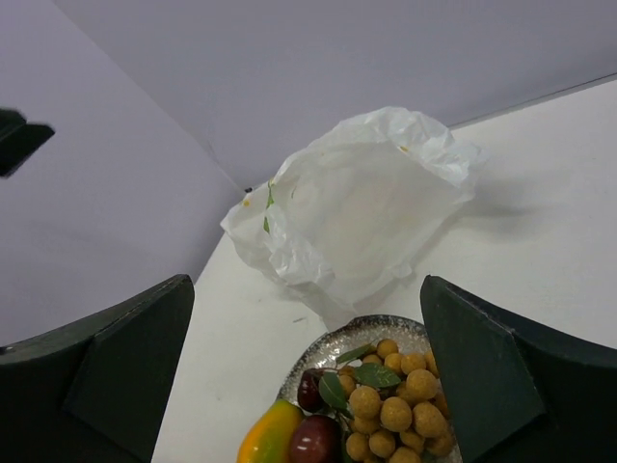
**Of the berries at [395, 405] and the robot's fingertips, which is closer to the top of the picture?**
the robot's fingertips

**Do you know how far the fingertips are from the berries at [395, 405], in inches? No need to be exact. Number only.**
10

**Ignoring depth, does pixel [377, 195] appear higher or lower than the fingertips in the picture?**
higher

